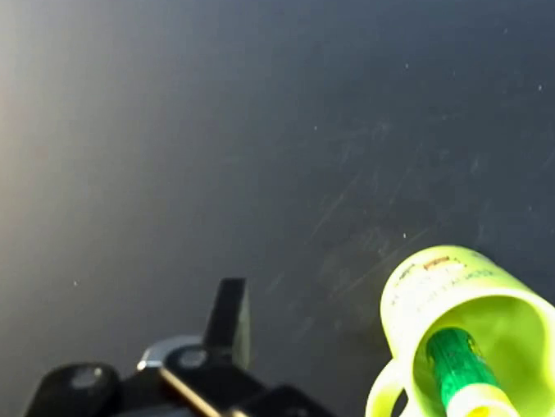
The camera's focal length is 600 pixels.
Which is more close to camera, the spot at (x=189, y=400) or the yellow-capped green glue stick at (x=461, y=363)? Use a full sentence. Of the spot at (x=189, y=400) and the yellow-capped green glue stick at (x=461, y=363), the lower depth value goes to the spot at (x=189, y=400).
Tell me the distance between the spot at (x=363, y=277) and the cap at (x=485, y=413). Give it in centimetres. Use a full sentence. A string stretched from the spot at (x=363, y=277) to the cap at (x=485, y=413) would measure 12.8 cm.
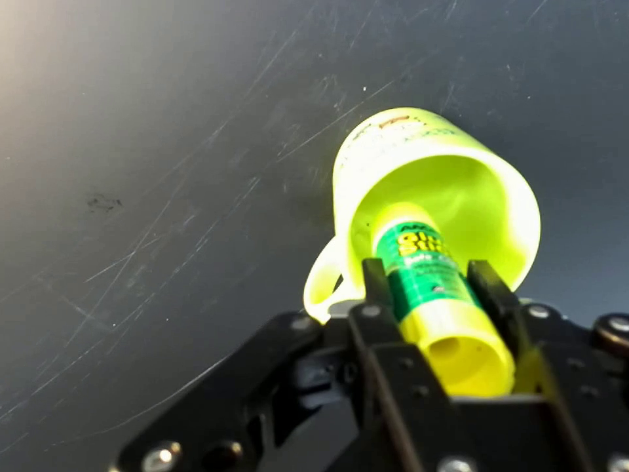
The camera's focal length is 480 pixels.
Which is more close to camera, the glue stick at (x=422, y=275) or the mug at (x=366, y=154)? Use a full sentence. Of the glue stick at (x=422, y=275) and the mug at (x=366, y=154), the lower depth value goes to the glue stick.
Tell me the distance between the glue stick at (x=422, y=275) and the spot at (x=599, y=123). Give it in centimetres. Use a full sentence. A string stretched from the glue stick at (x=422, y=275) to the spot at (x=599, y=123) would measure 19.6 cm.
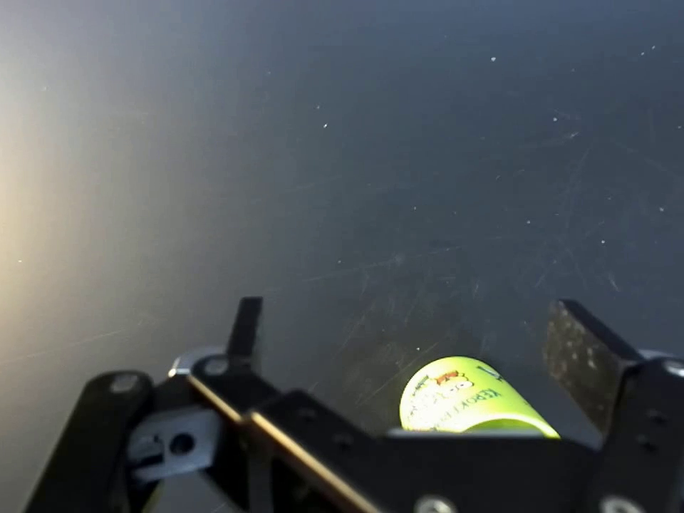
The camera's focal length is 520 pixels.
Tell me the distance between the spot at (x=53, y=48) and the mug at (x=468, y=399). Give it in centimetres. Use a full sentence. A string stretched from the spot at (x=53, y=48) to the mug at (x=468, y=399) would measure 35.4 cm.
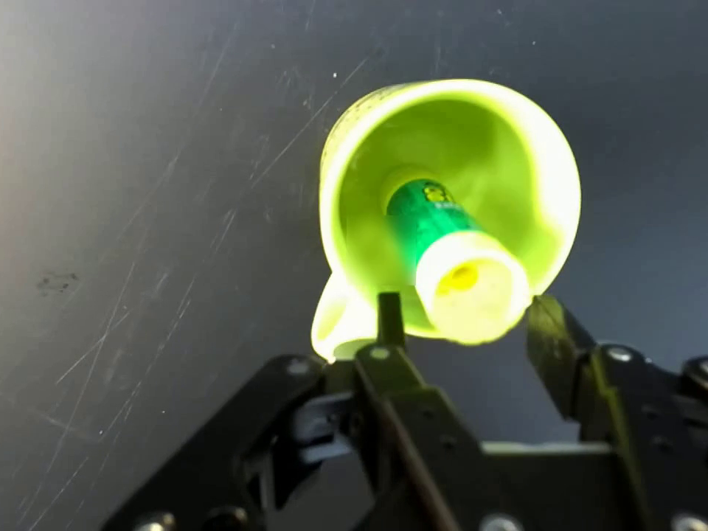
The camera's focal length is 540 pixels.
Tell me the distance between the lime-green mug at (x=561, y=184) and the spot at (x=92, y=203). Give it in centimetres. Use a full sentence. A string stretched from the lime-green mug at (x=561, y=184) to the spot at (x=92, y=203) would measure 20.8 cm.
